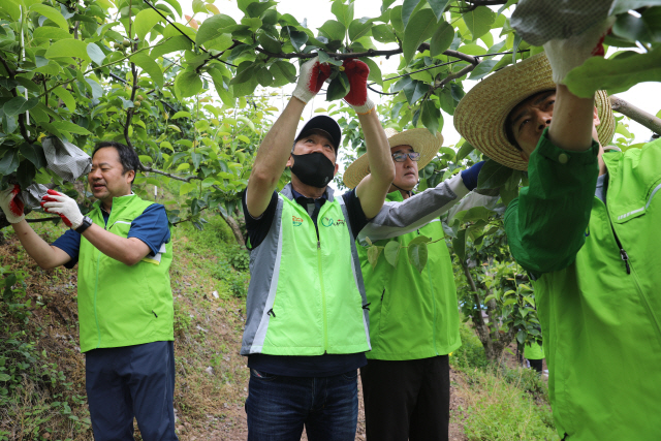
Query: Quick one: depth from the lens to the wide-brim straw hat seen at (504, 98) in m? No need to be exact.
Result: 1.3 m
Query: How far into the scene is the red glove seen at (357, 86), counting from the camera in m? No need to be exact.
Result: 1.6 m
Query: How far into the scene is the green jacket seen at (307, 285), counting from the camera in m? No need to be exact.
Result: 1.7 m
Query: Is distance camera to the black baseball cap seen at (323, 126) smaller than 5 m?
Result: yes
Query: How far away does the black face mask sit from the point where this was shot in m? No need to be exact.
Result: 1.9 m
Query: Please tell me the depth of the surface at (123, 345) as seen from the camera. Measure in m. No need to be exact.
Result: 2.0 m
